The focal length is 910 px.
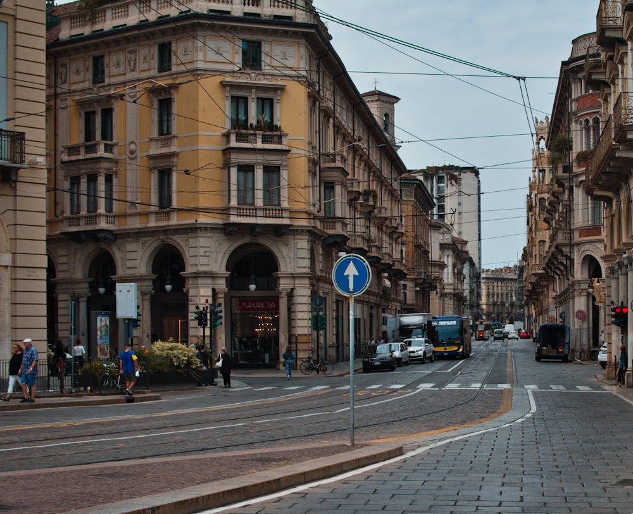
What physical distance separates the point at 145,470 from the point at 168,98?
37107 mm

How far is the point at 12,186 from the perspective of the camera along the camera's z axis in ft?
91.9

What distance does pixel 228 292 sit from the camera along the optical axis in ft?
160

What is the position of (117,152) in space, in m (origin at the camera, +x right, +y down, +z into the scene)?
(-10.38, -5.46, 47.66)

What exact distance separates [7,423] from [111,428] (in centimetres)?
254

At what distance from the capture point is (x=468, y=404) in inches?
969

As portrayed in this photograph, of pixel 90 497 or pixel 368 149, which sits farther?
pixel 368 149

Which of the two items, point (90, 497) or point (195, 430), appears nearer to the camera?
point (90, 497)

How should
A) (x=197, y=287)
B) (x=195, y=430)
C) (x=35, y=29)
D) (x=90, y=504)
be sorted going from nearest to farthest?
(x=90, y=504) → (x=195, y=430) → (x=35, y=29) → (x=197, y=287)

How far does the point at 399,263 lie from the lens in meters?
78.1

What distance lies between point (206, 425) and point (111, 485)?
887cm

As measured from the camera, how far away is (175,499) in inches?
338

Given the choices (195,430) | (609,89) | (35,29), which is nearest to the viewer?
(195,430)

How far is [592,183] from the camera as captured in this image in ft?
107

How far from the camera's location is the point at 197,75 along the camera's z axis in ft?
148

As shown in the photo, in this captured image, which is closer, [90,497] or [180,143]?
[90,497]

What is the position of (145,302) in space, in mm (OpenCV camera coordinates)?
(-8741, 2352, 46812)

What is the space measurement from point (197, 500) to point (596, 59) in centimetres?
3216

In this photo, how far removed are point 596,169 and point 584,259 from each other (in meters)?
29.8

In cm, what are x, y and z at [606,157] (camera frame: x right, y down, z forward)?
(908, -310, 2859)

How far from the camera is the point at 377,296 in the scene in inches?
2820

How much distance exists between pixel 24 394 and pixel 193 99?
24.3 meters

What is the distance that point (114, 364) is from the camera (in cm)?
2847
